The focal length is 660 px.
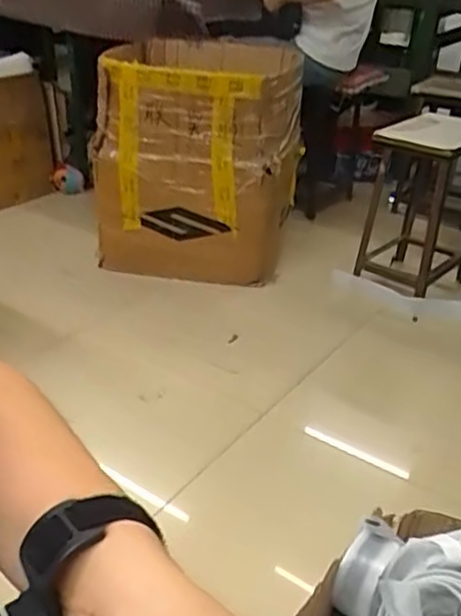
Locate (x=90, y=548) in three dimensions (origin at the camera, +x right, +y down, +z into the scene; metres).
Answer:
(-0.053, 0.091, 0.239)

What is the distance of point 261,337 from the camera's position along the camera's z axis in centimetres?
170.2

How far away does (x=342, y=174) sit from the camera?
2400 millimetres

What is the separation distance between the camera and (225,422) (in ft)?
5.473

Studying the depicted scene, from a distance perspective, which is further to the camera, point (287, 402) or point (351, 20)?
point (351, 20)

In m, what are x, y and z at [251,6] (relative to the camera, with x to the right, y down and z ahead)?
(0.057, -0.855, 1.958)

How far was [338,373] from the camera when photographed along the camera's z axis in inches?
64.80

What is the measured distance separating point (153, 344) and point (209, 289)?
0.702 feet

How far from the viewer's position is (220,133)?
163.4cm

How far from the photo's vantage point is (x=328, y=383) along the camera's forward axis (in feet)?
5.369

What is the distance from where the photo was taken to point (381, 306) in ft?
5.876

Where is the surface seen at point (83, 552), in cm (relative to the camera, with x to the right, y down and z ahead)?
(-5.6, 9.3, 23.9)

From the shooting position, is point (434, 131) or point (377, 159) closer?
point (434, 131)

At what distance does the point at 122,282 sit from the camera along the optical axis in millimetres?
1867

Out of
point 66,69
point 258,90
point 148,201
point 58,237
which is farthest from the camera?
point 66,69

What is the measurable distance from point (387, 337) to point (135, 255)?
0.711 m

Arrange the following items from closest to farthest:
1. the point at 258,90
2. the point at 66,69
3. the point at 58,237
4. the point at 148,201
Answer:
the point at 258,90 < the point at 148,201 < the point at 58,237 < the point at 66,69

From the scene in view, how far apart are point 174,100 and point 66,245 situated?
2.034 ft

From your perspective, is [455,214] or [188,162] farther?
[455,214]

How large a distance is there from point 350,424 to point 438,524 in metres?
0.794

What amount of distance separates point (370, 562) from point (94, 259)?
1373mm

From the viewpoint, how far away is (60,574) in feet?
0.796

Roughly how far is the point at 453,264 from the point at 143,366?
96.8cm
